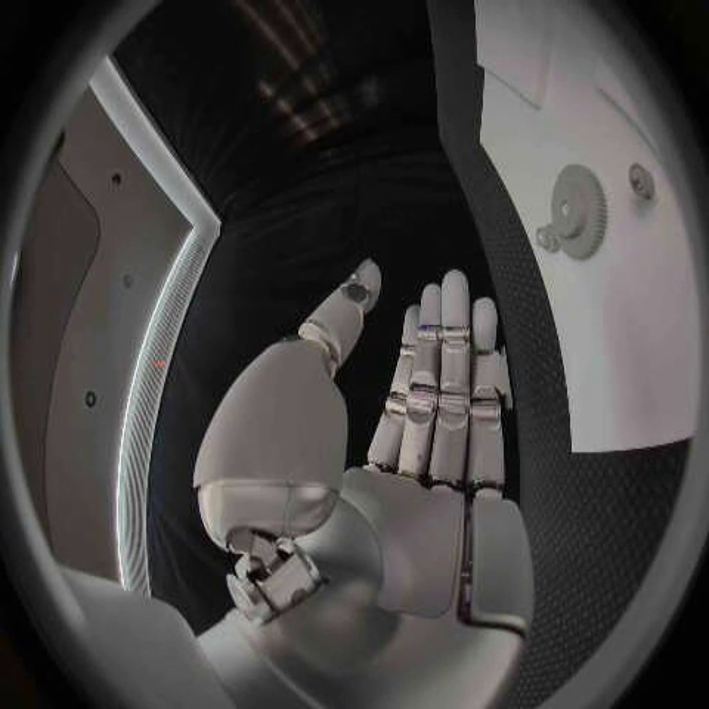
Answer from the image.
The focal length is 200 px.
Measured in 3D, the distance from the spot at pixel column 223, row 319 to the spot at pixel column 204, row 238 is 844 millimeters.
The spot at pixel column 235, row 235 sits 1136 millimeters from the camera.
distance from the spot at pixel column 200, row 194 to the spot at pixel column 299, row 155 is roughly 877 millimeters
The z-distance from the camera to the spot at pixel column 299, row 155 is 1022 millimeters.
Looking through the camera, the spot at pixel column 470, row 257 is about 582 millimeters away.
